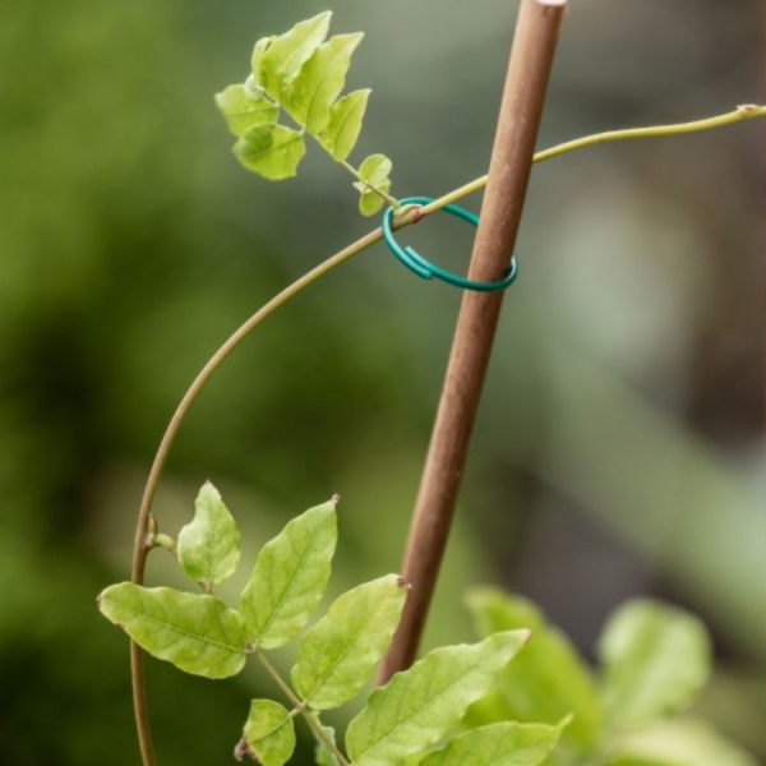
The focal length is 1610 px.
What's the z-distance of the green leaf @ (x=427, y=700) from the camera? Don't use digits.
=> Thirteen inches.
